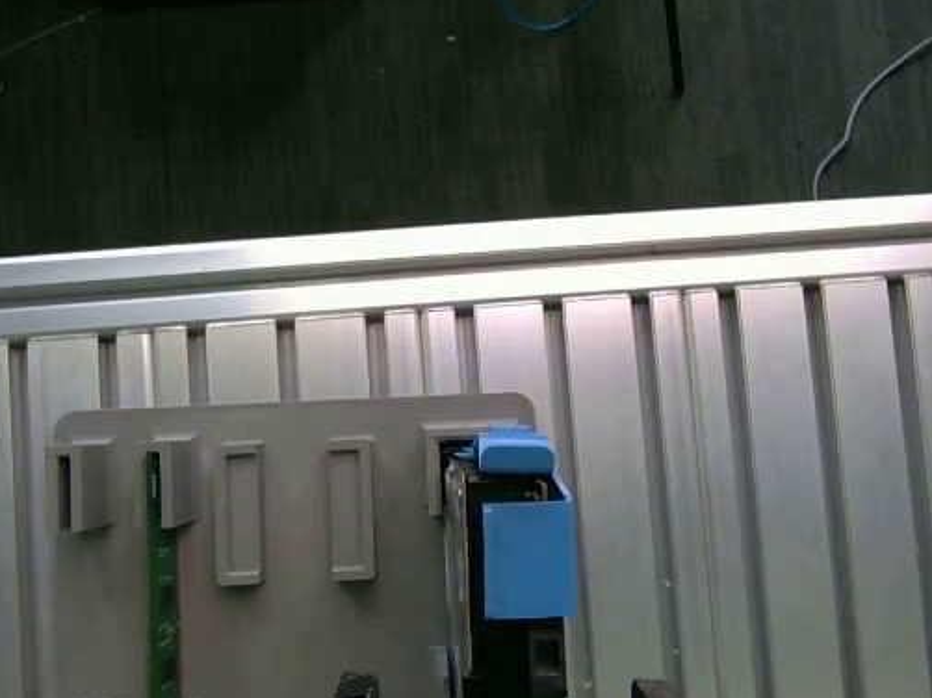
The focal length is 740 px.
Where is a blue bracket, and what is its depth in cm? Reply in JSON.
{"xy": [530, 537], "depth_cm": 16.5}
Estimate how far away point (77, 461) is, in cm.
29.0
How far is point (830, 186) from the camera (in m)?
1.186
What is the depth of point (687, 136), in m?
1.184
